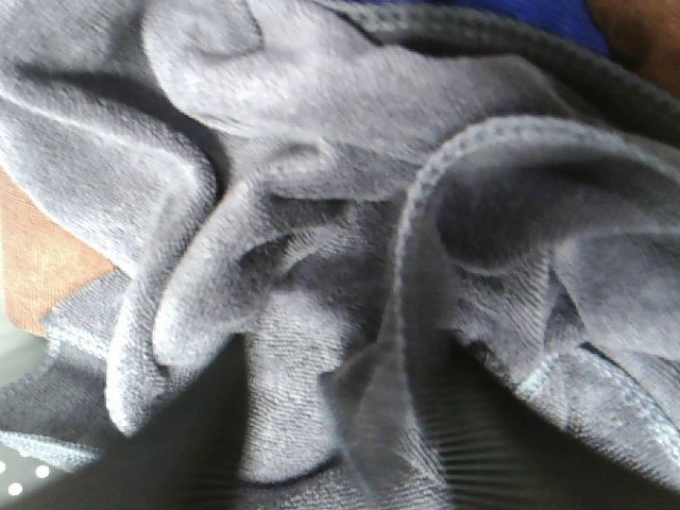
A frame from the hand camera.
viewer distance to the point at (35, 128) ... 14.6 centimetres
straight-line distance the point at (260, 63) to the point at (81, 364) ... 15.3 centimetres
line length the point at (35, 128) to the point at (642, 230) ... 15.2 centimetres
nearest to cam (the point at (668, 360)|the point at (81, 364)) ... The point at (668, 360)
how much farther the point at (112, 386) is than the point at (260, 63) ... 3.8 centimetres
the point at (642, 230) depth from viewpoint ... 10.5 centimetres
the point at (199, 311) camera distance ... 14.2 centimetres
